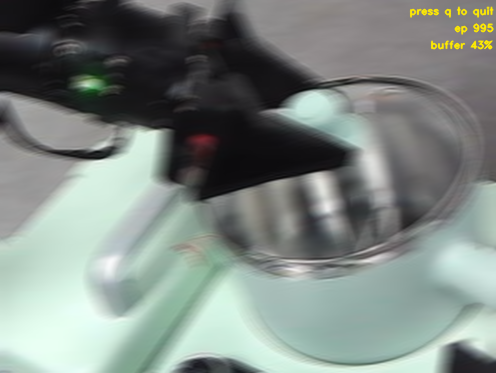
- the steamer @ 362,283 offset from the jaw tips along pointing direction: 198 millimetres.
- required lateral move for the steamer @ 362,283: Right.
